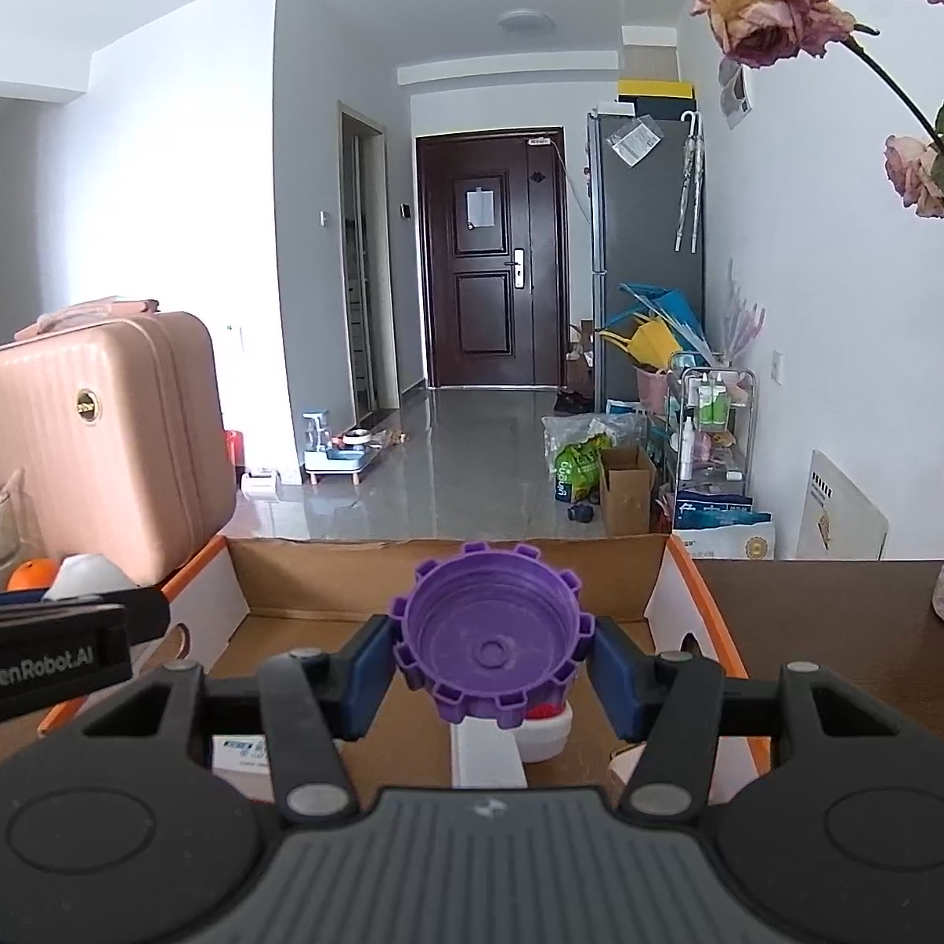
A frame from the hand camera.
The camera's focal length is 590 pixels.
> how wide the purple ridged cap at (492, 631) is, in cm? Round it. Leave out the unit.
5
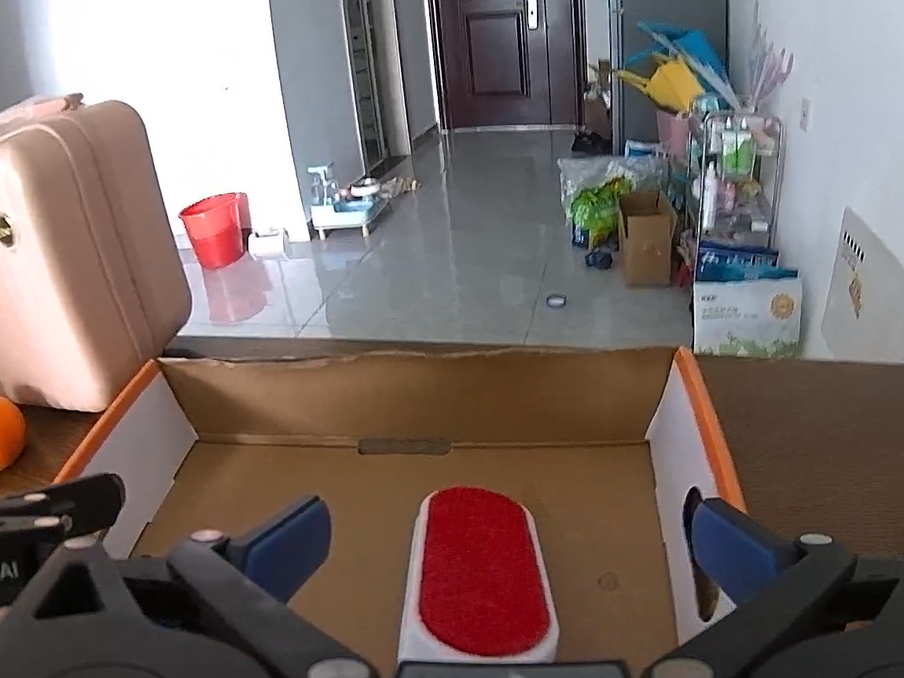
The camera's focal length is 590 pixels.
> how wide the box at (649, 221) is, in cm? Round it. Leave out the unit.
19
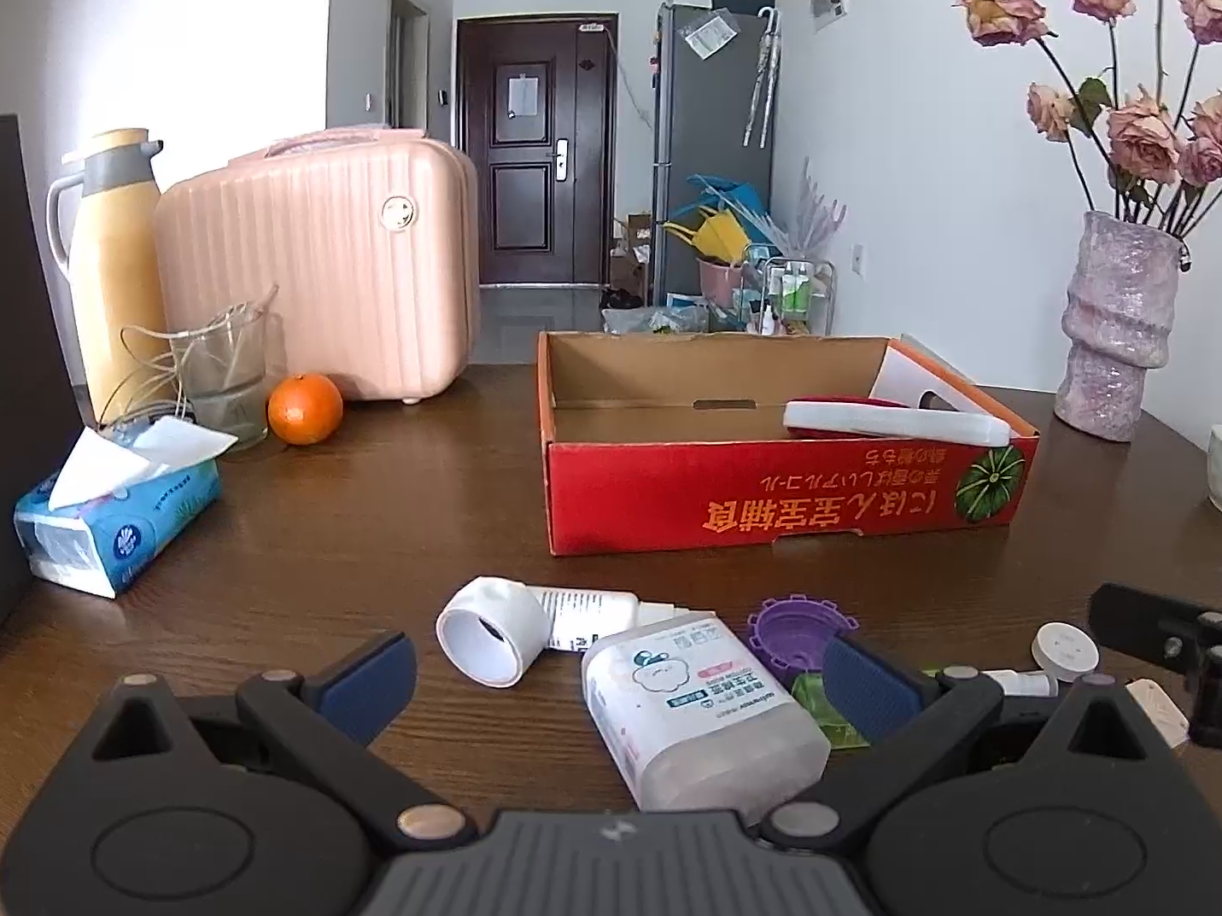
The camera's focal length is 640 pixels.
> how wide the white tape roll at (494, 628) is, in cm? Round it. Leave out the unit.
4
